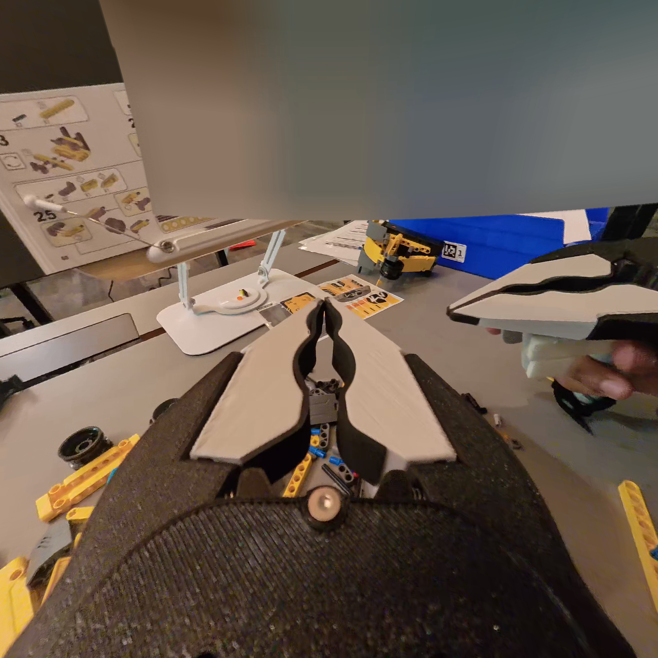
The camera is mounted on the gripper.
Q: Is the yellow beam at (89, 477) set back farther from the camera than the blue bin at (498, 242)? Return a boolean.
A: false
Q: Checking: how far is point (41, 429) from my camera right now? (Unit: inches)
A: Close to 10.7in.
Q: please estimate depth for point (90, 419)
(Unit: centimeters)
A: Roughly 27.8cm from the viewpoint.
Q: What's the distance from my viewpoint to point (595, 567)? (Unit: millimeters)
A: Estimated at 157mm.
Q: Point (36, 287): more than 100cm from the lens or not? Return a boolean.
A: true
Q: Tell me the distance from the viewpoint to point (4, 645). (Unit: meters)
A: Looks like 0.146m.
